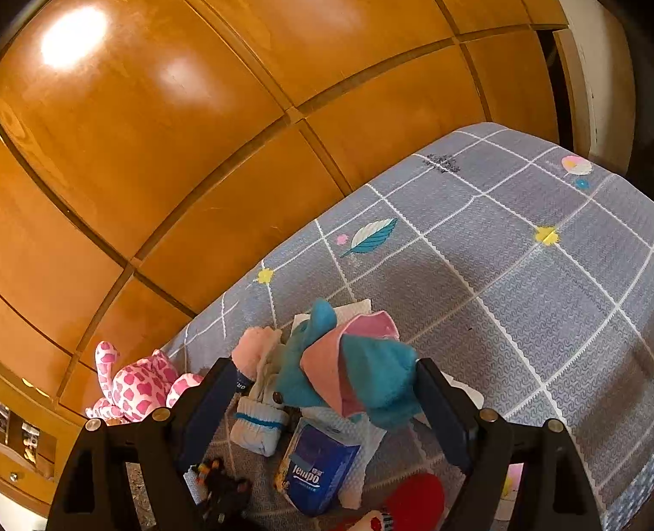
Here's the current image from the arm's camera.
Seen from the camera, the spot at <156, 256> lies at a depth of 40 cm.
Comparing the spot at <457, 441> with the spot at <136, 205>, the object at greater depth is the spot at <136, 205>.
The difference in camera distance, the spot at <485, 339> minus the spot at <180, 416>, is 12 cm.
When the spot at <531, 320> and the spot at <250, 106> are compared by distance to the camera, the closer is the spot at <531, 320>.
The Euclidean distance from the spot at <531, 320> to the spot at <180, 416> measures 24 cm.
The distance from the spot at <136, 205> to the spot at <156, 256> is 10 cm.
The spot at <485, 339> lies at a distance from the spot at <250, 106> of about 41 cm.
